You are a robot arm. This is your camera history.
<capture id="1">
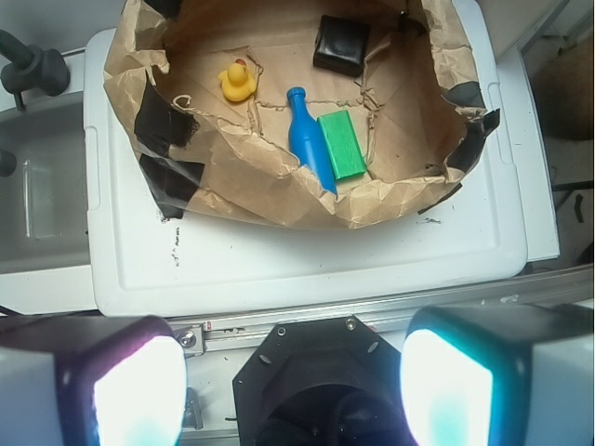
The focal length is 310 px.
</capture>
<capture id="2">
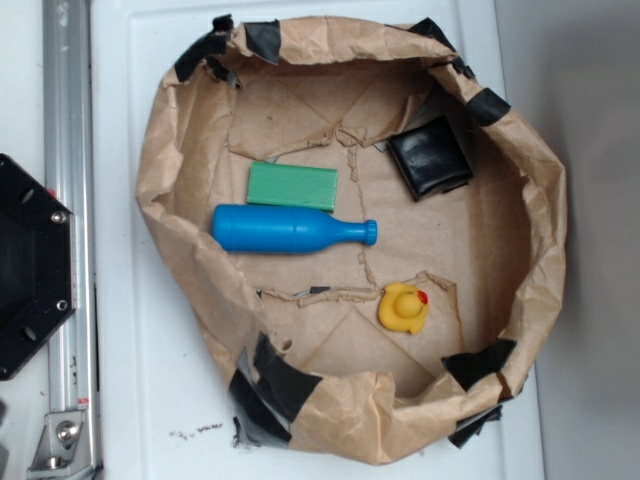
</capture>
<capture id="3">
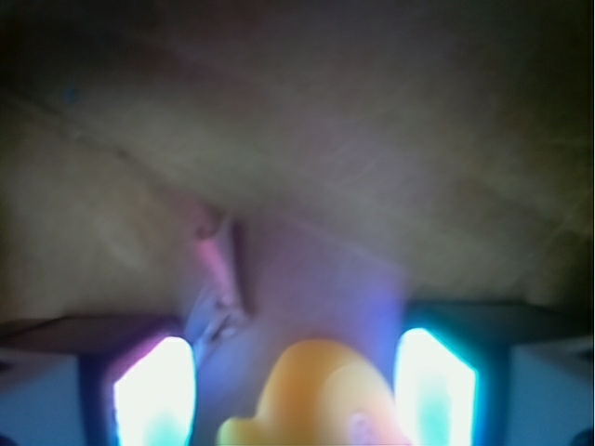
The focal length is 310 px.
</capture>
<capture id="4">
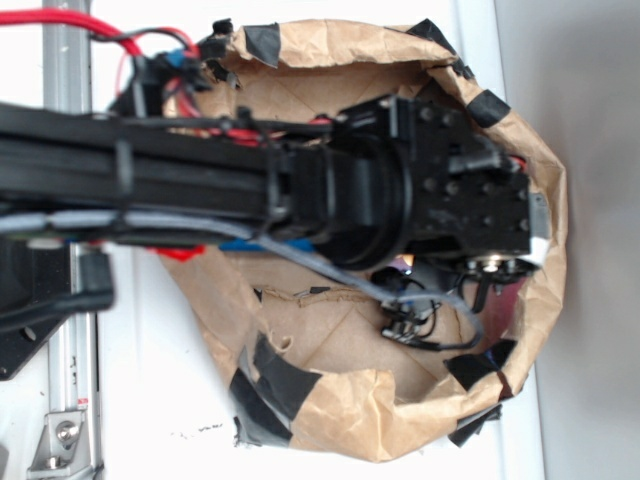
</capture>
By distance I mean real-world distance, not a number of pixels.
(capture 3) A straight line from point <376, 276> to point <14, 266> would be 76 millimeters long.
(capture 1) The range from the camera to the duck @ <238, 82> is 275 millimeters.
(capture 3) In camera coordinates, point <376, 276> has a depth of 63 millimeters.
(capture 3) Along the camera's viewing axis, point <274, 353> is 62 millimeters out.
